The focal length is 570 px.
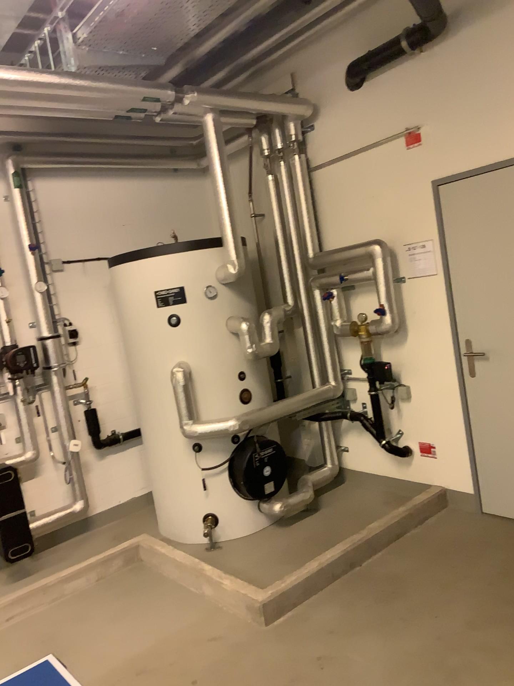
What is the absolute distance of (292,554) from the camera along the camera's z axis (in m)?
3.31

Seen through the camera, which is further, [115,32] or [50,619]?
[50,619]

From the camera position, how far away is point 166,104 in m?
3.27

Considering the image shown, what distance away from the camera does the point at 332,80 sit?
3795 millimetres

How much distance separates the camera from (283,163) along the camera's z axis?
4.09 meters

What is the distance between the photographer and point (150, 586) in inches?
128

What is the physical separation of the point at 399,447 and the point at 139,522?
6.52 ft

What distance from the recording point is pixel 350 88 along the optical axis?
353 centimetres

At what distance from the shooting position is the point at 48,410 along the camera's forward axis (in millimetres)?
4031

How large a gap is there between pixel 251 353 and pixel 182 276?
0.69 meters

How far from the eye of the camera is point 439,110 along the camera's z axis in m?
3.23

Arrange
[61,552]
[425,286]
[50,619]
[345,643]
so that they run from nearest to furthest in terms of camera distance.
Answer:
[345,643], [50,619], [425,286], [61,552]

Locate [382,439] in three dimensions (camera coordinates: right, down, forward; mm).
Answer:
(902, 737, 4047)

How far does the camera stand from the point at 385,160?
141 inches

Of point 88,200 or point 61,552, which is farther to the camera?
point 88,200

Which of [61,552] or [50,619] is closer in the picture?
[50,619]

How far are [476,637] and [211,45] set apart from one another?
3277 mm

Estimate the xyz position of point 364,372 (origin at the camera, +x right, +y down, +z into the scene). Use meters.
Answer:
(0.75, 0.26, 3.96)

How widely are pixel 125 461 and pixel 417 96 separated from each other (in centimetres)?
332

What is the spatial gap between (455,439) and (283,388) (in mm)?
1415

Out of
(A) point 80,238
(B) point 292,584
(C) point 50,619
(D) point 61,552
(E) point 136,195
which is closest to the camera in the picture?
(B) point 292,584

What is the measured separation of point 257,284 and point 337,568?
227 centimetres

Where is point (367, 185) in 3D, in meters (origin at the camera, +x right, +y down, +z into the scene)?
(0.72, -0.98, 3.72)
